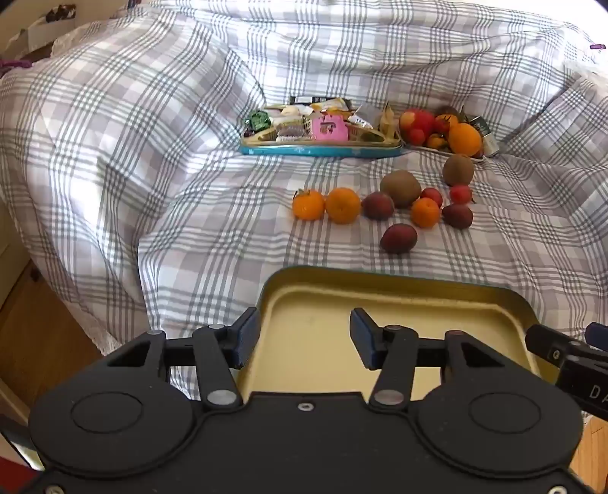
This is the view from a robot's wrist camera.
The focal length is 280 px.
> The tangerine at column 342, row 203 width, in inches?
2in
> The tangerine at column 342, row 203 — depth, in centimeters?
34cm
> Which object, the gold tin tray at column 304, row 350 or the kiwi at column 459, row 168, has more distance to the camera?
the kiwi
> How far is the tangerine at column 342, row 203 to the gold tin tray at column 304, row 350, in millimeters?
183mm
